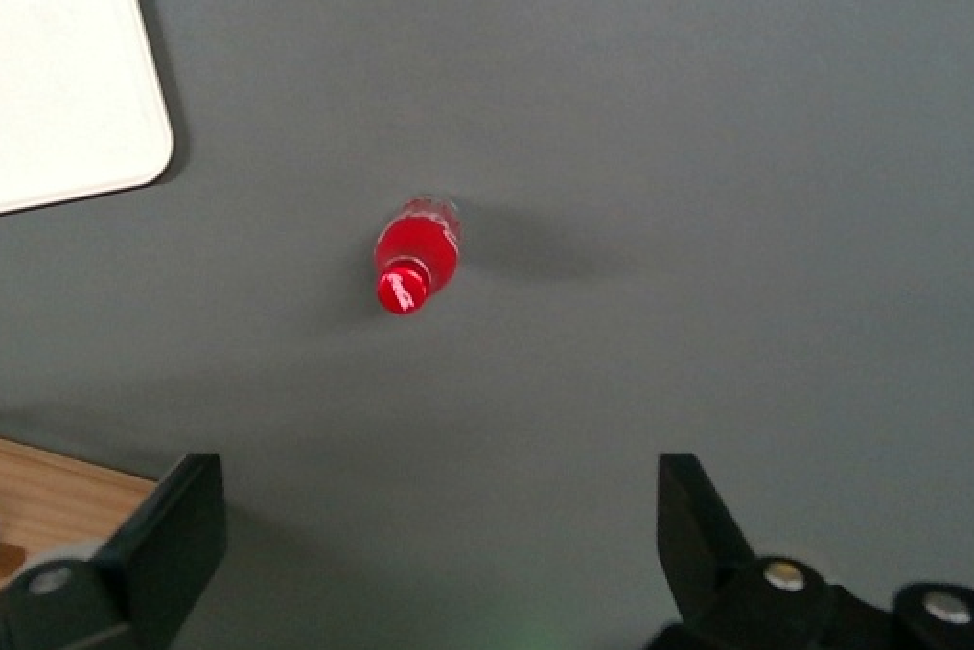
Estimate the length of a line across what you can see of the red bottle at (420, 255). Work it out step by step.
Physical span: about 5.8 cm
Edge pixels: (374, 255), (459, 255)
Span in the image = 459 - 374 = 85 px
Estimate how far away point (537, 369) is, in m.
0.606
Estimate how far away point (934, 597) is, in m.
0.090
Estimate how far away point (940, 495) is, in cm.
62.8
